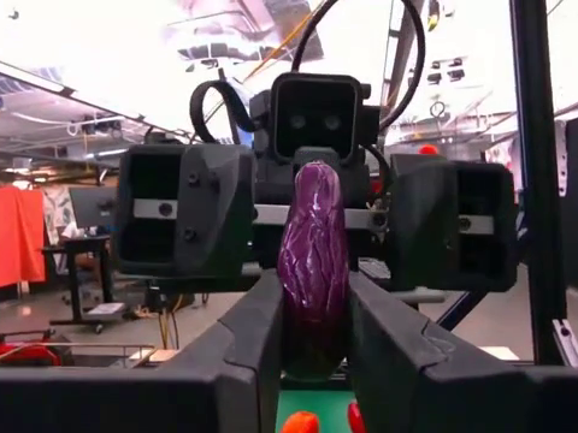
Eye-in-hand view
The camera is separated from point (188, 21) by 3.40 m.
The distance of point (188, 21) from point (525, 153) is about 3.50 m.
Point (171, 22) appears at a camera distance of 3.38 m.
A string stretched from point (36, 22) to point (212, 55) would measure 1.50 m.
